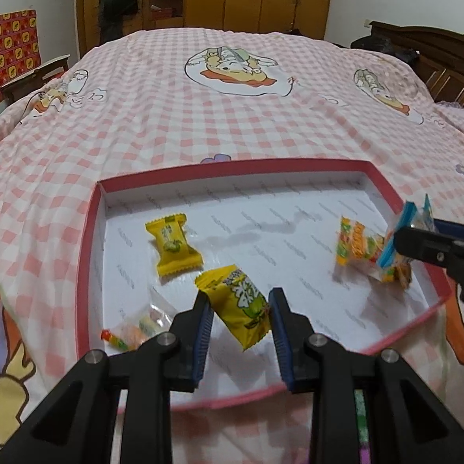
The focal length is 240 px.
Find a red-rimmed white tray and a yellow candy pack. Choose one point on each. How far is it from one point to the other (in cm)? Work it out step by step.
Red-rimmed white tray: at (269, 217), depth ~ 21.0 cm
Yellow candy pack: at (241, 306), depth ~ 10.5 cm
Offset in the image plane ~ 5.3 cm
Depth offset = 21.0 - 10.5 = 10.5 cm
Straight-line distance = sqrt(offset in the image plane**2 + depth offset**2) = sqrt(5.3**2 + 10.5**2) = 11.8 cm
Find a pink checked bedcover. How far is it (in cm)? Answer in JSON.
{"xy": [164, 98], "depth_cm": 37.8}
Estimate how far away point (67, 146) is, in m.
0.258
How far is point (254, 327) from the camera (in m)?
0.107
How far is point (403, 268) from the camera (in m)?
0.172
